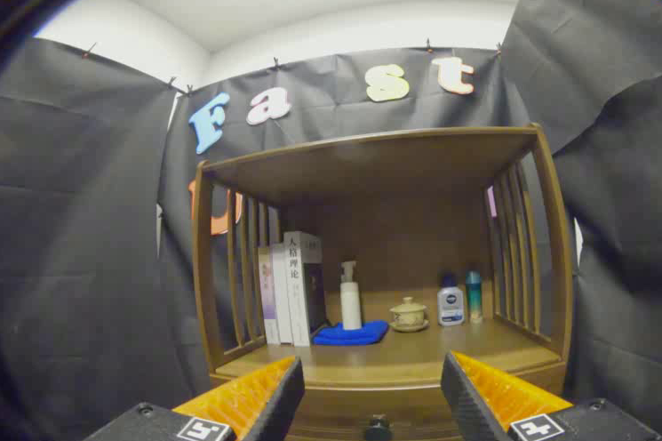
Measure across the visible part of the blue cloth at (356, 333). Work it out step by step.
Real size ≈ 15.6 cm
Endpoints: (314, 338), (387, 331)
Size in pixels = √((387 − 314)² + (338 − 331)²) = 73 px
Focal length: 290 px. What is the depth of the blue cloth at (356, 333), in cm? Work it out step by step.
Depth = focal length × real size / size in pixels = 290 × 15.6 / 73 = 62.0 cm
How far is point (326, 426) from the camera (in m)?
0.332
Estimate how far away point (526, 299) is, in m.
0.467
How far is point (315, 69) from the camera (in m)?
1.155
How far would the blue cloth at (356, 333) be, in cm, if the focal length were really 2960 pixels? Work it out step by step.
Depth = focal length × real size / size in pixels = 2960 × 15.6 / 73 = 632.5 cm
